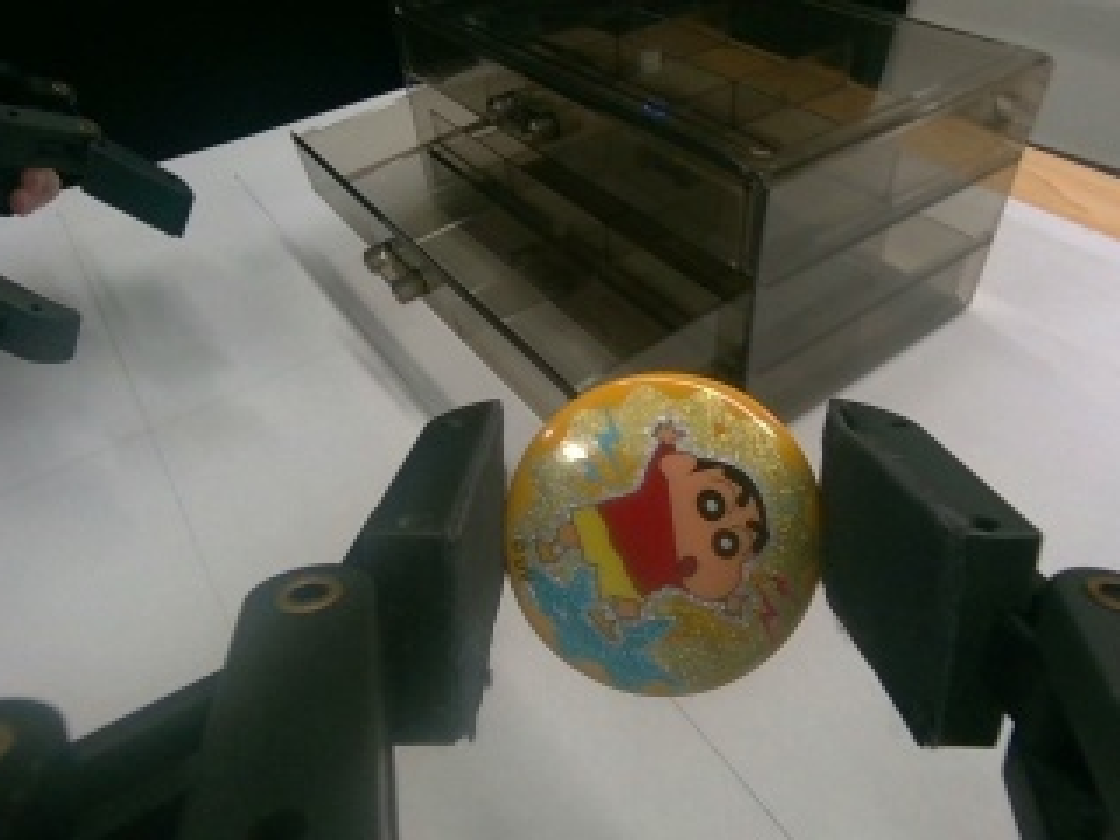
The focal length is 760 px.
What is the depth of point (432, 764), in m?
0.20
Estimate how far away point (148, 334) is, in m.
0.34
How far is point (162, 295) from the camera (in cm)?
36.0
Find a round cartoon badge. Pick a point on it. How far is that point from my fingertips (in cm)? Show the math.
Where the fingertips would meet: at (657, 477), depth ≈ 11.2 cm
Round cartoon badge: at (663, 502), depth ≈ 8.8 cm
Ahead = object depth − fingertip depth = 8.8 − 11.2 = -2.4 cm
Right of the fingertips ≈ -0.1 cm
Down from the fingertips ≈ 0.1 cm
Total distance = √(ahead² + right² + down²) = √((-2.4)² + (-0.1)² + 0.1²) = 2.4 cm
